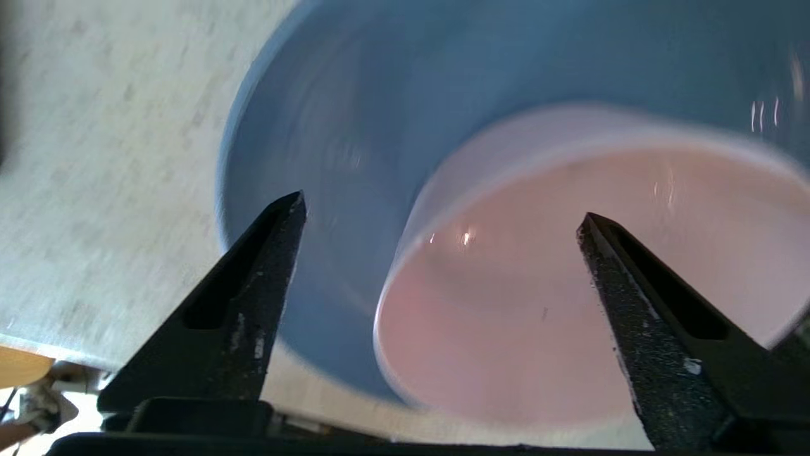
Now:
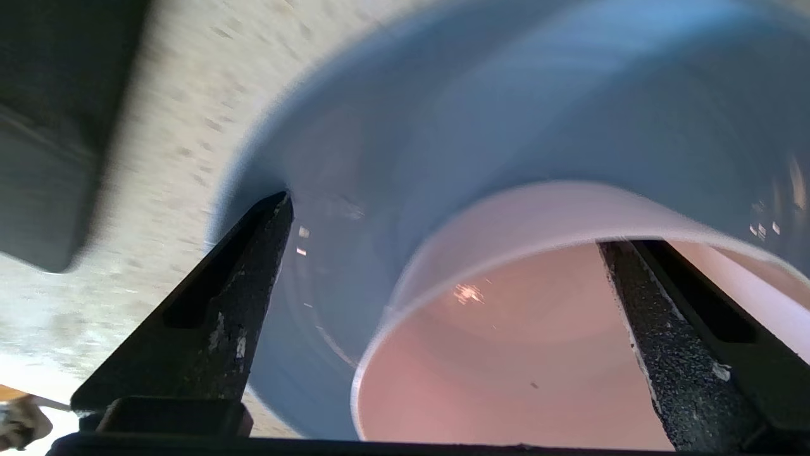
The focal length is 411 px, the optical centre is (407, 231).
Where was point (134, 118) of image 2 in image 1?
out of view
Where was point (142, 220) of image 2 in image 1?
[48, 132]
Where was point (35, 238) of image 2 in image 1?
out of view
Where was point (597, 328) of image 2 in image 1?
[563, 213]
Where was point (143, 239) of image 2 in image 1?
[56, 156]
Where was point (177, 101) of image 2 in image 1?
out of view
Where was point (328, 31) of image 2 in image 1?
out of view
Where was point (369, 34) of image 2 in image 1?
out of view
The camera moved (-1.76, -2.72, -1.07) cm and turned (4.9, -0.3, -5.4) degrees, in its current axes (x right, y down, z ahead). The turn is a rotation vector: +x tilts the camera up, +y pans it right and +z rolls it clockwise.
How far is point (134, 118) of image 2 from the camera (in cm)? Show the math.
In image 1: out of view, so can't triangulate
Depth by eye ≈ 12.1 cm
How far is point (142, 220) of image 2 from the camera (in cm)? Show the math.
In image 1: (48, 132)
Lens distortion: small
Without the rotation = (48, 132) rotated by (-4.9, 0.3, 5.4) degrees = (68, 137)
Parallax in y = 137 - 220 = -83 px
Pixels from centre = 137 - 231 = -94 px
Depth = (focal length * move down - pixels from centre * move ahead) / parallax = (411 * (-2.72) - (-94) * (-1.07)) / (-83) = (-1117.92 - 100.58) / (-83) = -1218.5 / (-83) = 14.7 cm
